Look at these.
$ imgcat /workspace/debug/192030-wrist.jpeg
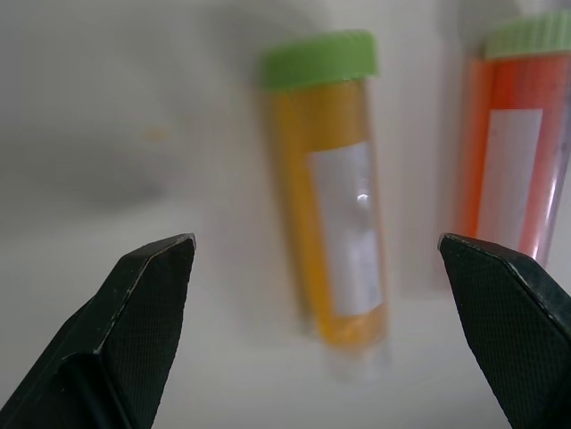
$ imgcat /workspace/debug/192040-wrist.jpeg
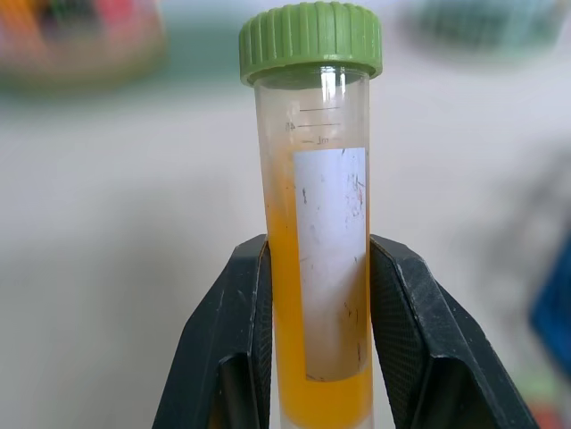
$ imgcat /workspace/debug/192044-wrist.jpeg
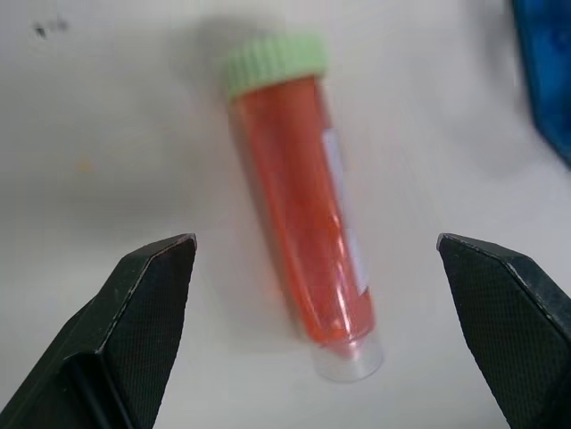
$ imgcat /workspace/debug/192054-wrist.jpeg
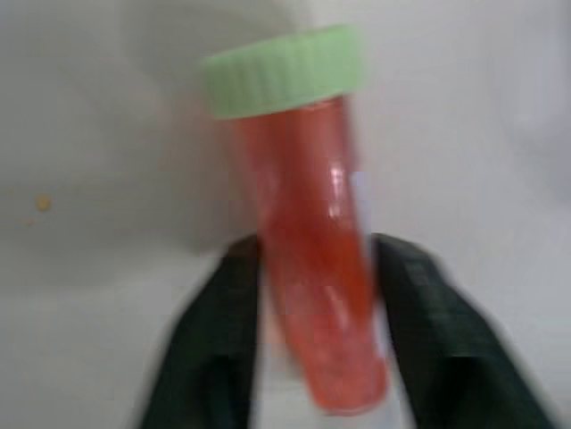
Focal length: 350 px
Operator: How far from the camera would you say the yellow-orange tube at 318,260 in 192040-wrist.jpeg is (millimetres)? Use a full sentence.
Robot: By my estimate, the yellow-orange tube at 318,260 in 192040-wrist.jpeg is 82 mm from the camera.
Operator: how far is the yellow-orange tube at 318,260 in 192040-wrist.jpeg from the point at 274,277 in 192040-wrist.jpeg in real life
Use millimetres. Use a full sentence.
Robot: The distance from the point at 274,277 in 192040-wrist.jpeg to the yellow-orange tube at 318,260 in 192040-wrist.jpeg is 14 mm.
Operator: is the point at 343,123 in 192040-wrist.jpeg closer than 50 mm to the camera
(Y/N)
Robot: N
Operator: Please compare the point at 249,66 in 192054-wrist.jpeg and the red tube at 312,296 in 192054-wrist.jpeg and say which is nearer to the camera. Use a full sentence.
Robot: Out of the point at 249,66 in 192054-wrist.jpeg and the red tube at 312,296 in 192054-wrist.jpeg, closest to the camera is the point at 249,66 in 192054-wrist.jpeg.
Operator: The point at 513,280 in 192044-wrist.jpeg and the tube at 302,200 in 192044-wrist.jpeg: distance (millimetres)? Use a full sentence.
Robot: The segment joining the point at 513,280 in 192044-wrist.jpeg and the tube at 302,200 in 192044-wrist.jpeg has a length of 71 mm.
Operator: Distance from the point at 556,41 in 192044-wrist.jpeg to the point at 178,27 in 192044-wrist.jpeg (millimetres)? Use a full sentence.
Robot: The point at 556,41 in 192044-wrist.jpeg lies at a distance from the point at 178,27 in 192044-wrist.jpeg of about 149 mm.
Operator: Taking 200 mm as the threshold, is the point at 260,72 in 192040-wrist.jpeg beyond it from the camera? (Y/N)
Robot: N
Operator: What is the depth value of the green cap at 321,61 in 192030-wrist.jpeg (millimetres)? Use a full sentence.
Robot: The green cap at 321,61 in 192030-wrist.jpeg is at a depth of 97 mm.
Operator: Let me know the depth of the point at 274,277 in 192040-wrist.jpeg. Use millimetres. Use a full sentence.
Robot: By my estimate, the point at 274,277 in 192040-wrist.jpeg is 90 mm from the camera.
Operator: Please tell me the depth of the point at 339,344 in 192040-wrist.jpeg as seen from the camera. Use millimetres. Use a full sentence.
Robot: The camera depth at the point at 339,344 in 192040-wrist.jpeg is 86 mm.
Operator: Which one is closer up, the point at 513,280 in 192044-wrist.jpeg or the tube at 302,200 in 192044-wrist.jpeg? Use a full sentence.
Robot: Between the tube at 302,200 in 192044-wrist.jpeg and the point at 513,280 in 192044-wrist.jpeg, the nearer to the camera turns out to be the point at 513,280 in 192044-wrist.jpeg.
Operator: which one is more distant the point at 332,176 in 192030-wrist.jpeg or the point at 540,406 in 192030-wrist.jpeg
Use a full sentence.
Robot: Of the point at 332,176 in 192030-wrist.jpeg and the point at 540,406 in 192030-wrist.jpeg, the camera is farther from the point at 332,176 in 192030-wrist.jpeg.
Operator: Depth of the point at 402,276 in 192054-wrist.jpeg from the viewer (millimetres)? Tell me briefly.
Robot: The point at 402,276 in 192054-wrist.jpeg sits 79 mm from the camera.
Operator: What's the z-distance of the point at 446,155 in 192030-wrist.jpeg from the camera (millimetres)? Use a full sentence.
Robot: The point at 446,155 in 192030-wrist.jpeg appears at a camera distance of 142 mm.
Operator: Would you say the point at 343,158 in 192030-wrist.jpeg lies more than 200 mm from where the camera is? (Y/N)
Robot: N
